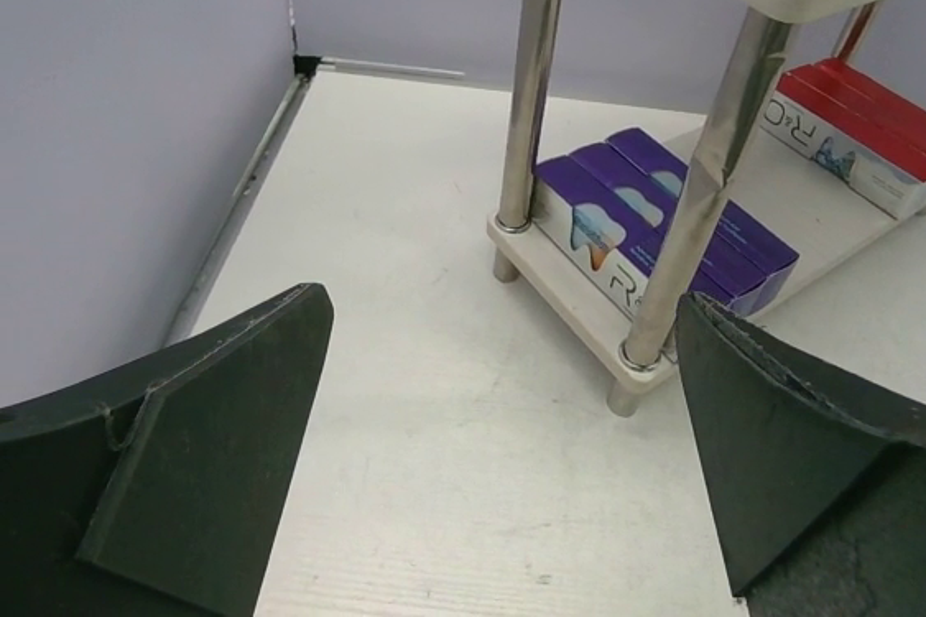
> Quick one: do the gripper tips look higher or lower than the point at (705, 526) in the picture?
higher
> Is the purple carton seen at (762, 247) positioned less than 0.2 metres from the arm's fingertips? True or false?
false
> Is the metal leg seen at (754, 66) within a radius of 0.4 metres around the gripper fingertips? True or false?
true
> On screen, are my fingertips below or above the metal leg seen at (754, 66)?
below
